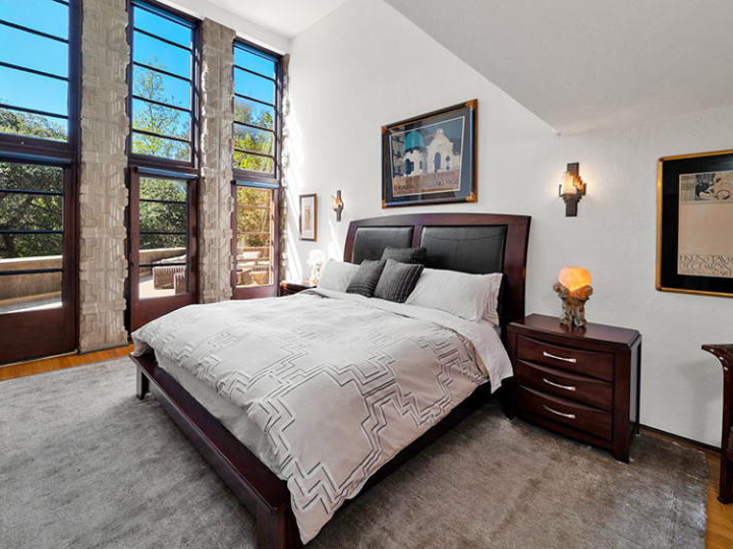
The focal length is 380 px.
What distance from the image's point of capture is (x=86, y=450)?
2216 millimetres

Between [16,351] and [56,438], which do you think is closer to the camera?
[56,438]

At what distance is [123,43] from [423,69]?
3.19 metres

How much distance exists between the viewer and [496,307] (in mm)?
2847

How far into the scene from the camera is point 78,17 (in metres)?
3.94

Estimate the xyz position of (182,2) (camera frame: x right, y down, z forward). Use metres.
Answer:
(-2.12, -3.16, 4.50)

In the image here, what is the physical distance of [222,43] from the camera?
15.9 feet

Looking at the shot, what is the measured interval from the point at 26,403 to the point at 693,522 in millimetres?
4079

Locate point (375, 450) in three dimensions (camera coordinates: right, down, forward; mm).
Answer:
(39, 733, 1588)

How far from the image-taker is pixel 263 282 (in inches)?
221

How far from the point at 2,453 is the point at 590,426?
3.32m

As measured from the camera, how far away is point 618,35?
140 centimetres

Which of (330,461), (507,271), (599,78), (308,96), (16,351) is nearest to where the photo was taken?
(330,461)

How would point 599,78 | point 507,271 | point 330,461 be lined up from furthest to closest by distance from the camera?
point 507,271 → point 599,78 → point 330,461

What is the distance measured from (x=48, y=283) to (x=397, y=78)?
4105 mm

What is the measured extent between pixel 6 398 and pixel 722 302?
4.89 m

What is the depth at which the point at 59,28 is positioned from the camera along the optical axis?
3.89 m

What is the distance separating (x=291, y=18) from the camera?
505cm

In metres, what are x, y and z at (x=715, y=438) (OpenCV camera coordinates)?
(2.06, 0.97, 2.20)

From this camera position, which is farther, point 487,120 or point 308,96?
point 308,96

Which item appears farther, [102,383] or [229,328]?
[102,383]

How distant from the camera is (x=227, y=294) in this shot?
507cm

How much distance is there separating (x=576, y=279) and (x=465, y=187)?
4.37 ft
